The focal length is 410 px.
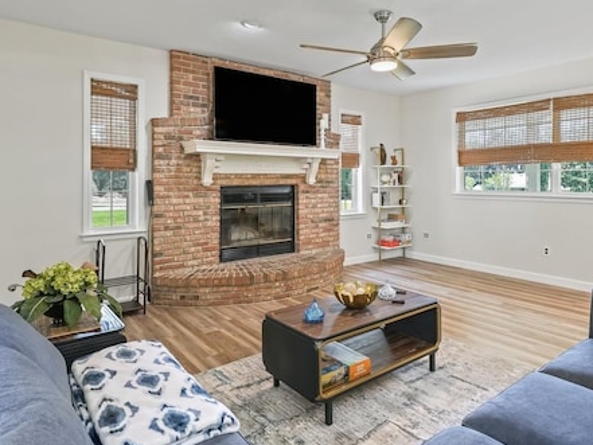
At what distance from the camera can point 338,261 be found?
17.6 ft

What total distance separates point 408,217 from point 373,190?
2.52 feet

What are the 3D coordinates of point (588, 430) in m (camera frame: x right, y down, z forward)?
(1.02, 0.72, 1.45)

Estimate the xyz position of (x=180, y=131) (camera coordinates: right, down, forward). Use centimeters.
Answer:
(-127, -103, 461)

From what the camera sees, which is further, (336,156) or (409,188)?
(409,188)

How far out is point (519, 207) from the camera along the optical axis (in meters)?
5.16

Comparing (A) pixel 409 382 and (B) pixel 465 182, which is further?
(B) pixel 465 182

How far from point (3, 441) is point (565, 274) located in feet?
17.8

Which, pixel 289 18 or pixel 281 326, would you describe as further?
pixel 289 18

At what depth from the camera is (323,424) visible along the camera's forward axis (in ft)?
7.54

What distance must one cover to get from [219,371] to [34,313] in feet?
4.00

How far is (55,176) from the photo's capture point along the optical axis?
4081mm

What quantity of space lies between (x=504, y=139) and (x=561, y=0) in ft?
8.23

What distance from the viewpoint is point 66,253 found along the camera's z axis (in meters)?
4.19

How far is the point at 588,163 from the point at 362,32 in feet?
10.1

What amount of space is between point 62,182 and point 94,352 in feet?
8.37

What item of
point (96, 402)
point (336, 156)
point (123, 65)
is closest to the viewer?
point (96, 402)

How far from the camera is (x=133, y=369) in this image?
1.86 m

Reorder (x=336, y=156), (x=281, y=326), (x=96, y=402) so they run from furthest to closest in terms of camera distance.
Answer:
(x=336, y=156) > (x=281, y=326) > (x=96, y=402)

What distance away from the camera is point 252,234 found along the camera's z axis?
529cm

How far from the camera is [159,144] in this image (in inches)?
177

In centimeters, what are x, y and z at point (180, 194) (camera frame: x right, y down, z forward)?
(-127, -33, 468)

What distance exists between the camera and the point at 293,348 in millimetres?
2405
